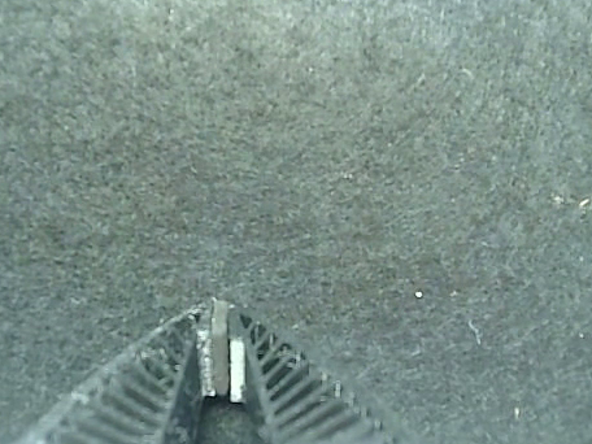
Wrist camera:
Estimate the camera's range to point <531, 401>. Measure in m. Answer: about 0.134m
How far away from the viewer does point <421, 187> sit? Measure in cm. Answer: about 12.6cm
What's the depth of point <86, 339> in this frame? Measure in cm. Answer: about 12.5cm
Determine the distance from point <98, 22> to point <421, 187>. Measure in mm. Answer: about 75mm
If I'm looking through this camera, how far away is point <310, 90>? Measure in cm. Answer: about 12.1cm
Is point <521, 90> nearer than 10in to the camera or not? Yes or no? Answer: yes
